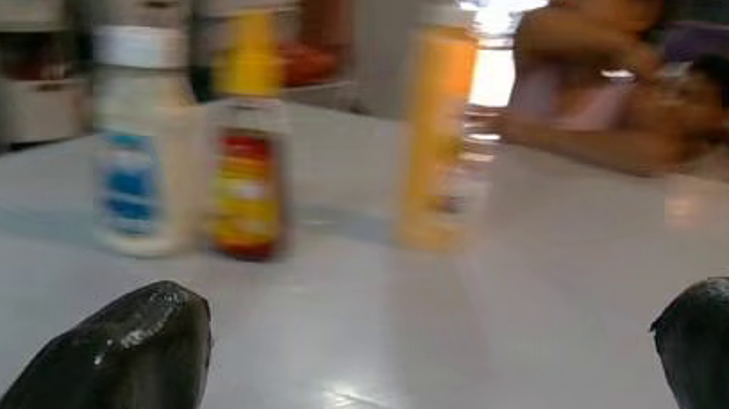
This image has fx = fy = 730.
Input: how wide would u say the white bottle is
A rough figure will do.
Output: About 62 mm across.
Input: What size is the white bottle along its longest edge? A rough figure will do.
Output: Looks like 137 mm.
